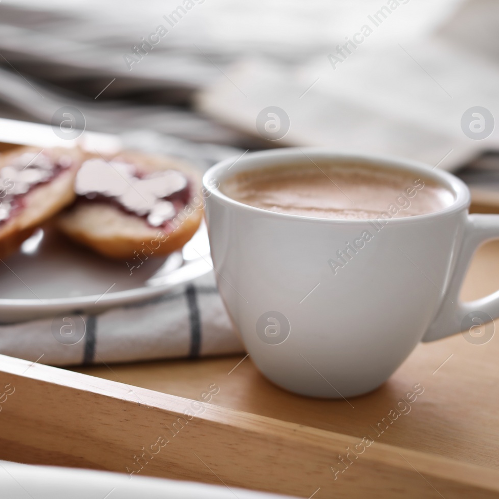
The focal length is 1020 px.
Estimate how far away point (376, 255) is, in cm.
33.2
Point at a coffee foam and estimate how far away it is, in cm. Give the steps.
Pixel: (339, 190)
Edge pixels: (221, 187), (453, 195)
Apparent size = √((453 - 221)² + (195 - 187)²) = 232 px
Real size ≈ 8.6 cm
Depth = focal length · real size / apparent size = 1020 · 8.6 / 232 = 37.8 cm
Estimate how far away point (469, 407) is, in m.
0.362
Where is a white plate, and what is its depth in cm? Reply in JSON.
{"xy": [0, 282], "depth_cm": 43.3}
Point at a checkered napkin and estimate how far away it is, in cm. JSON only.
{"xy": [60, 333], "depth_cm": 38.9}
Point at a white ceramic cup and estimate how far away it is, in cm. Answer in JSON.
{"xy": [355, 296], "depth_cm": 33.9}
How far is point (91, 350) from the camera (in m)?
0.382
